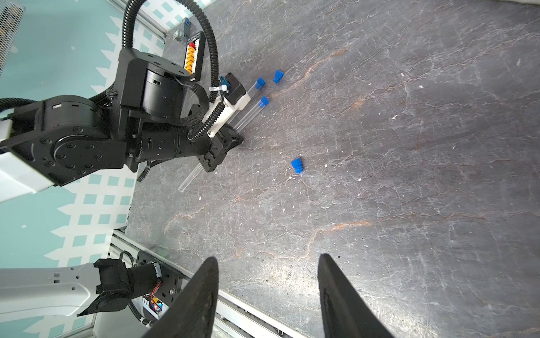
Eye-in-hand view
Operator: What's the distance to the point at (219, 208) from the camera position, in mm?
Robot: 415
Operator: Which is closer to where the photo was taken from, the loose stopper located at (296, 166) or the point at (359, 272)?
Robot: point at (359, 272)
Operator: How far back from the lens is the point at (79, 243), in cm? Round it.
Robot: 59
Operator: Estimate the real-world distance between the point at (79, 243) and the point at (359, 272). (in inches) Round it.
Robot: 31
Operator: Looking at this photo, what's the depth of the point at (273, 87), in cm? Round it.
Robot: 40
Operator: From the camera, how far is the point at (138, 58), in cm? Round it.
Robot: 20
